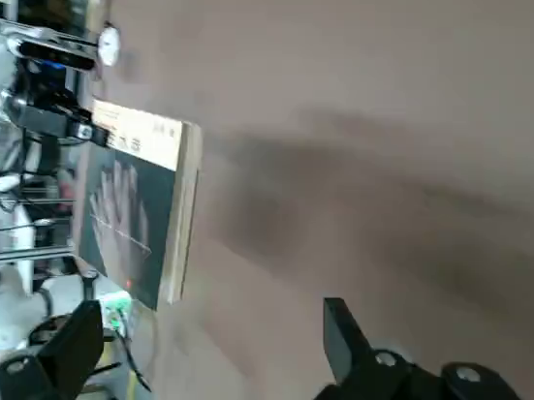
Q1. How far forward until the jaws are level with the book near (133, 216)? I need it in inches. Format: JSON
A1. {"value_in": 10.8}

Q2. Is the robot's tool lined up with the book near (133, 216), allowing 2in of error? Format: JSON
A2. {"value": false}

